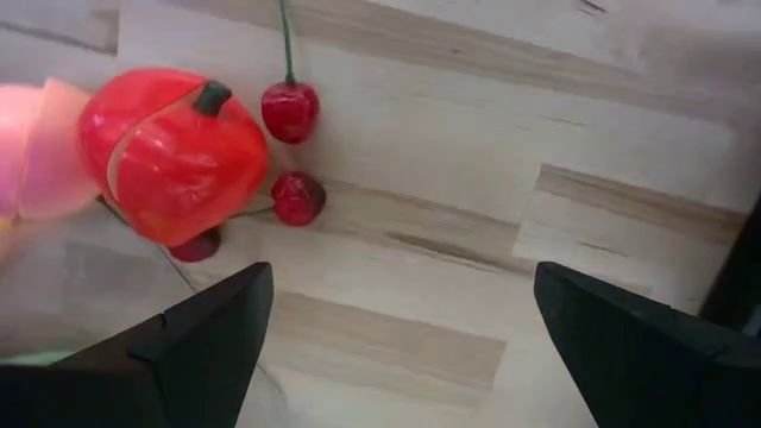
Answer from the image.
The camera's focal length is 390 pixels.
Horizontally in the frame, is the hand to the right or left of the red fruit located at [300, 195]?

right

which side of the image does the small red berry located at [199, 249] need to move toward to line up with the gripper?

right

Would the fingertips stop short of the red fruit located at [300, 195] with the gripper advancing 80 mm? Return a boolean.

false

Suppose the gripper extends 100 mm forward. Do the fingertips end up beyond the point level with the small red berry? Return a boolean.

true

